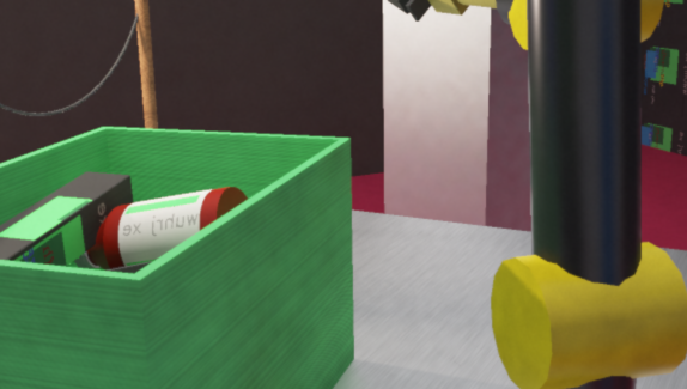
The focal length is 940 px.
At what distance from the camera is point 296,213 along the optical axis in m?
0.73

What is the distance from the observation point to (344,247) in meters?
0.86

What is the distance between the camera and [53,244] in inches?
27.27

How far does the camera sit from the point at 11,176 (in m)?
0.79

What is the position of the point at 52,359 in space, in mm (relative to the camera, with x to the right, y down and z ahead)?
(-171, 97, 543)

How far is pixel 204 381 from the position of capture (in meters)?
0.59

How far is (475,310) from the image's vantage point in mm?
1029

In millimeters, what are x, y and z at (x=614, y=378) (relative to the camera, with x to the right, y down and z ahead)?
(176, 120, 616)

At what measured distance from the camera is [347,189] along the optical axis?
85.8 cm

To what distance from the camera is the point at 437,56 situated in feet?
5.77

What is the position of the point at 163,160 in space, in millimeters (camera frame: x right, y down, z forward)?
(-176, -33, 915)

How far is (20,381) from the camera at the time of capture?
0.56 meters

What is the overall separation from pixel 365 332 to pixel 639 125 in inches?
17.57
